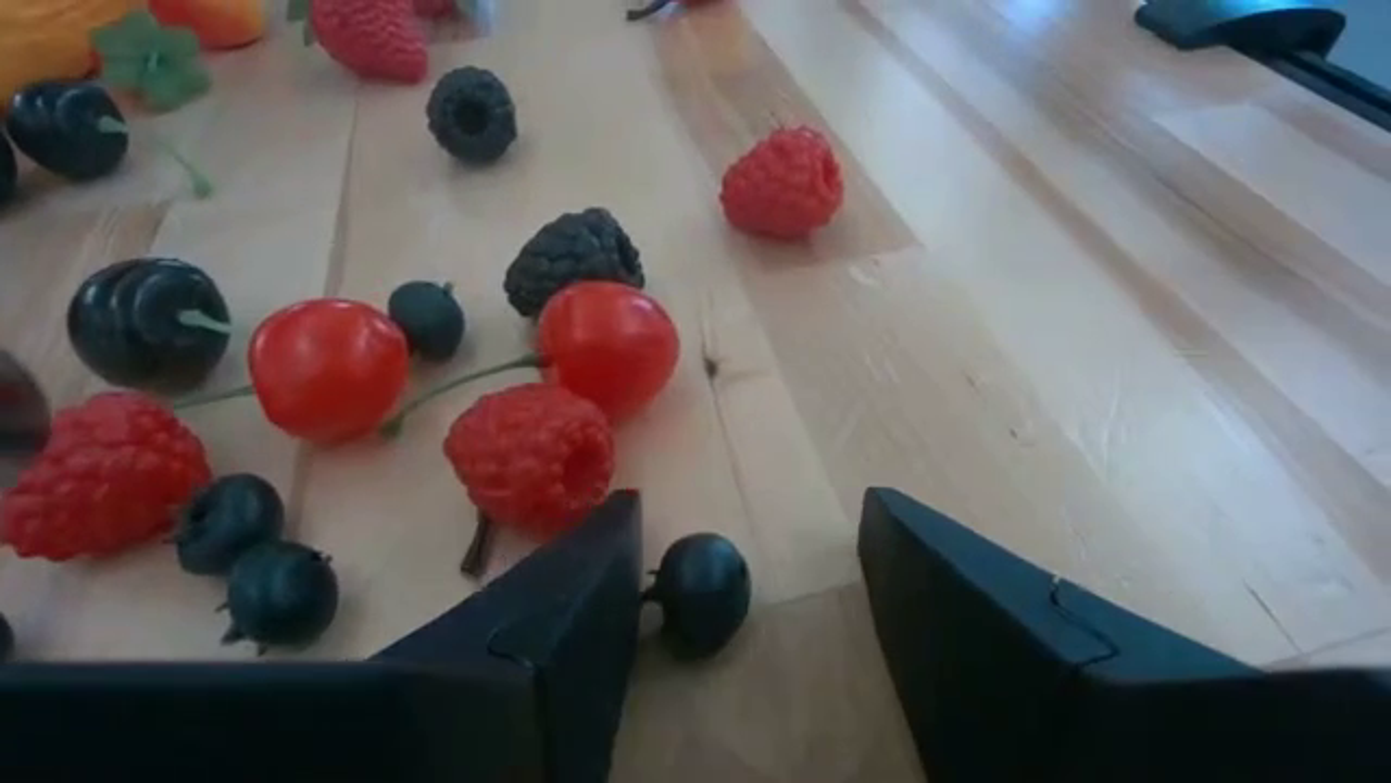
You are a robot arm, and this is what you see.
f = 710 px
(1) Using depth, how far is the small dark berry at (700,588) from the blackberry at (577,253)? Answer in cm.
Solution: about 6.8 cm
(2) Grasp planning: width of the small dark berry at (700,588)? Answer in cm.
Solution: about 1.3 cm
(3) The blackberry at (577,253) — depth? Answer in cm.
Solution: about 13.1 cm
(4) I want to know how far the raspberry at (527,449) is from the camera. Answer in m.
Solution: about 0.102 m
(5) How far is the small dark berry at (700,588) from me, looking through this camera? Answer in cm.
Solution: about 9.5 cm
